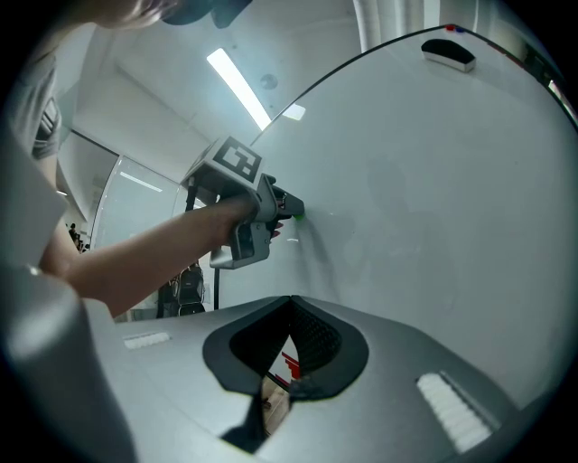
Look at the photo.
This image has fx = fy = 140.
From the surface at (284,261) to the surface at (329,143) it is 28 centimeters.
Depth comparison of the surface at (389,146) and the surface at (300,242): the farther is the surface at (300,242).
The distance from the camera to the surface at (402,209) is 16 centimeters.
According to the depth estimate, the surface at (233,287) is 48 centimeters from the camera.
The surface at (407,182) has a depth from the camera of 15 centimeters.
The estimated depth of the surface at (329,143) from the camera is 27 centimeters.
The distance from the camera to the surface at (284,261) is 30 centimeters.
